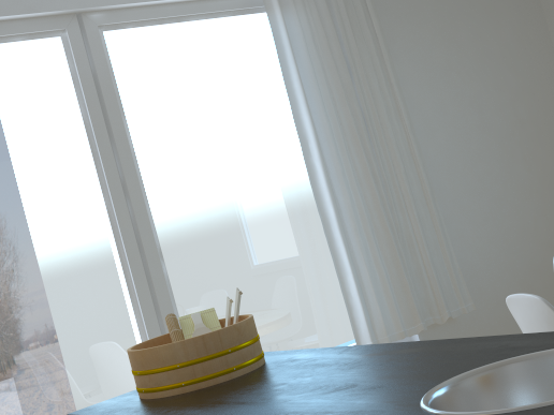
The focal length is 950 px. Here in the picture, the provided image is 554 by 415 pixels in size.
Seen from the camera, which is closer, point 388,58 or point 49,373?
point 49,373

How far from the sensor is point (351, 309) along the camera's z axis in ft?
15.2

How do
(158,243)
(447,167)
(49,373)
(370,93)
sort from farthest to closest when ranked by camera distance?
1. (447,167)
2. (370,93)
3. (158,243)
4. (49,373)

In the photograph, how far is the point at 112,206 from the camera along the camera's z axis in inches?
163

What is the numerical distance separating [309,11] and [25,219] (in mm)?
1807

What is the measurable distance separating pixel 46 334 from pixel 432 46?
270 centimetres

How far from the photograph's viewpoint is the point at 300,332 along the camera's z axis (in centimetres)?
461

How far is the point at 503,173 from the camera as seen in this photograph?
5.46 metres

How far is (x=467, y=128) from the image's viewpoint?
17.6ft

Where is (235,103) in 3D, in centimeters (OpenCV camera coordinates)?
(-20, -51, 462)

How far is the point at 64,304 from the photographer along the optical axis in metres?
3.97

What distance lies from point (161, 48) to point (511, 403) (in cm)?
300

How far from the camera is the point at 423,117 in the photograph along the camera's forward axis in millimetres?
5187

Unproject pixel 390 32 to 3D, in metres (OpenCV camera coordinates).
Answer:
(0.61, -0.95, 5.15)

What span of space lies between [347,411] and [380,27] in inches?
138

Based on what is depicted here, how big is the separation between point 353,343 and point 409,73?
59.2 inches

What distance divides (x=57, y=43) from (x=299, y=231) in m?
1.48

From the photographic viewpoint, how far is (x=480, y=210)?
531cm

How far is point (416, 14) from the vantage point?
529 centimetres

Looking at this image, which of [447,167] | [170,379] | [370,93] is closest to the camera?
[170,379]

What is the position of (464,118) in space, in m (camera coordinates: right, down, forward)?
(1.05, -0.50, 5.36)

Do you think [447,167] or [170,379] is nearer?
[170,379]

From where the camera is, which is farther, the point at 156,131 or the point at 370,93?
the point at 370,93
